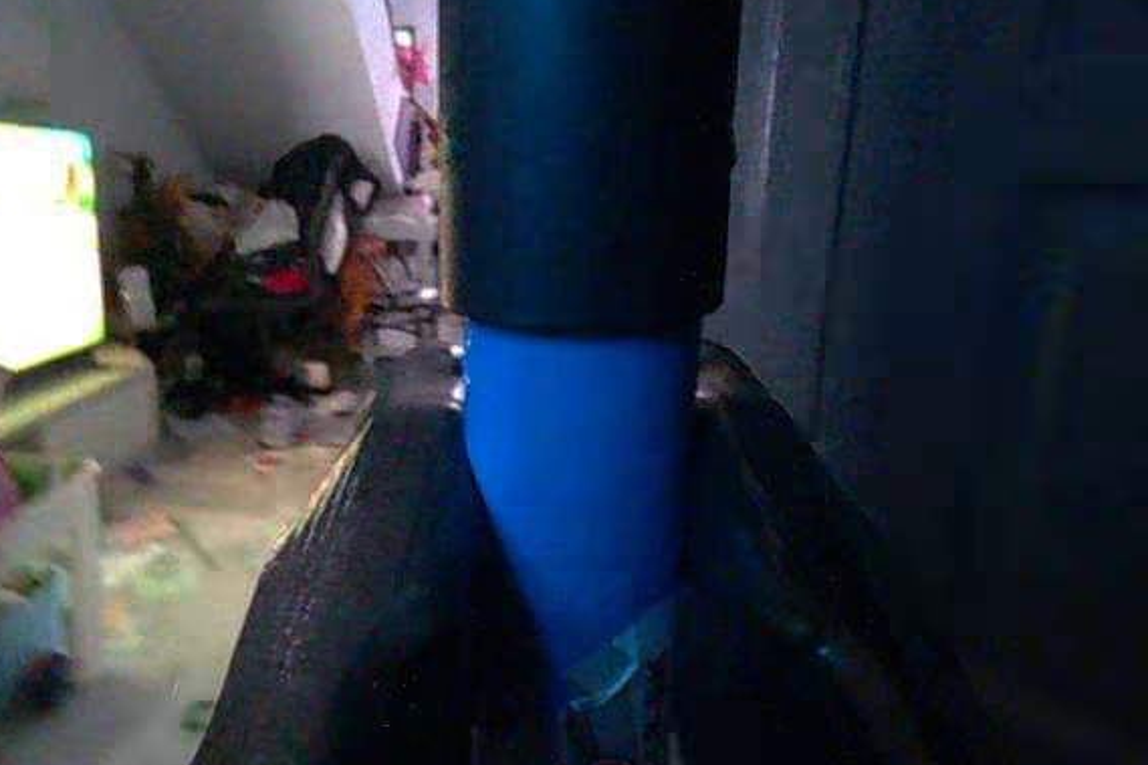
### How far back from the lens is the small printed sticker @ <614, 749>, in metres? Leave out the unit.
0.073

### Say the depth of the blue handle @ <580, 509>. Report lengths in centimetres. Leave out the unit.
6.6

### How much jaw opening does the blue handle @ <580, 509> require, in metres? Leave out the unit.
0.016

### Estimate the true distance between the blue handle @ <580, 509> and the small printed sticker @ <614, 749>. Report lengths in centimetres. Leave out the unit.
2.5

